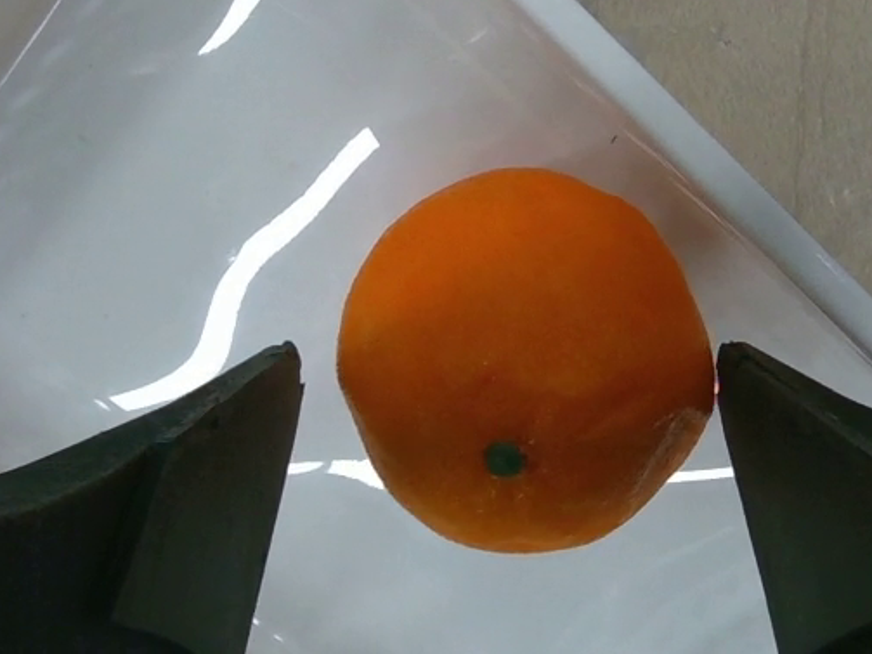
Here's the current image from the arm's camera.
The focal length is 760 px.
### Any idea how wide the food is in inches? Format: JSON
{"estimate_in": 2.4}

### What's the distance from my viewpoint to the food in inches? Format: JSON
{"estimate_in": 4.6}

